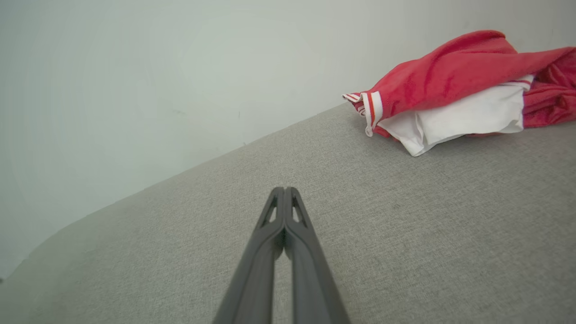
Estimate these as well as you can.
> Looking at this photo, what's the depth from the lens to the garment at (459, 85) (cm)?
Looks like 19.8 centimeters.
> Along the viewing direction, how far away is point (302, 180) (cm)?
That's 26.8 centimeters.
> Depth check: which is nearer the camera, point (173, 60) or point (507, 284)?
Point (507, 284) is nearer the lens.
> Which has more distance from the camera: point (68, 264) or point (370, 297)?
It's point (68, 264).
